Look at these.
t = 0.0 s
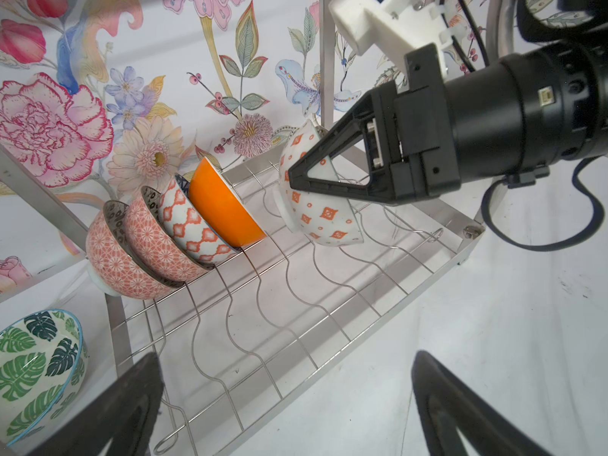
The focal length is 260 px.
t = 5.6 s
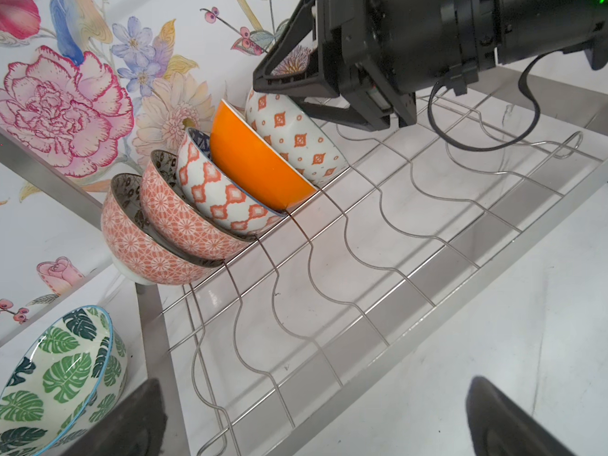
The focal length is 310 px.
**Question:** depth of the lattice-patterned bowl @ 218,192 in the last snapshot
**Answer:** Around 24.0 centimeters.

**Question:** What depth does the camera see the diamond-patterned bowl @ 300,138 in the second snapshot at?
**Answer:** Around 24.3 centimeters.

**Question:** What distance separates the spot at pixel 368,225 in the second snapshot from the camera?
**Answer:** Around 30.2 centimeters.

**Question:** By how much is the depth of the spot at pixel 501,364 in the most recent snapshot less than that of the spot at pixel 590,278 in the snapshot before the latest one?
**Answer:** 10.9 centimeters.

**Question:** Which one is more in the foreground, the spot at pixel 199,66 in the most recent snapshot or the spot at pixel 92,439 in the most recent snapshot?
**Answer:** The spot at pixel 92,439 in the most recent snapshot.

